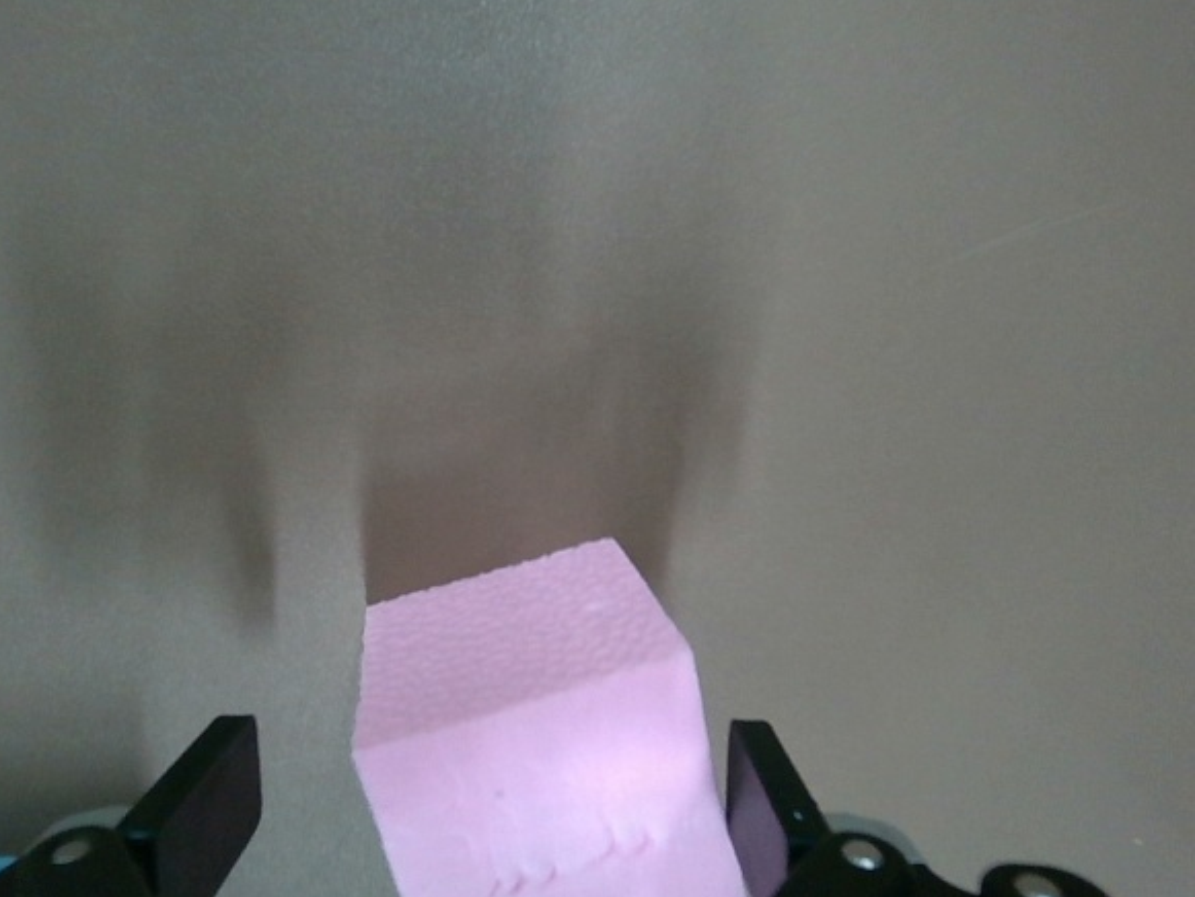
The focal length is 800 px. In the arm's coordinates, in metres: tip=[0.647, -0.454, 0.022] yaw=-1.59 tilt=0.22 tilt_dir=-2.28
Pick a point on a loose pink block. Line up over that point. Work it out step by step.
Loose pink block: at (527, 764)
Spot straight below the gripper: (493, 765)
Offset right in the image ~ 0.004 m
Offset up in the image ~ 0.018 m
Image right, in the arm's axes = (cos(yaw), sin(yaw)) = (cos(-1.59), sin(-1.59)) = (-0.019, -1.000)
Image up, in the arm's axes = (-sin(yaw), cos(yaw)) = (1.000, -0.019)
Move = offset right * image right + offset up * image up = 0.004 * (-0.019, -1.000) + 0.018 * (1.000, -0.019) = (0.018, -0.004) m
Target = tip + move = (0.647, -0.454) + (0.018, -0.004) = (0.665, -0.458) m
Distance to move = sqrt(0.018**2 + (-0.004)**2) = 0.018 m
Already lined up (within 0.02 m)? 0.018 < 0.02, so yes
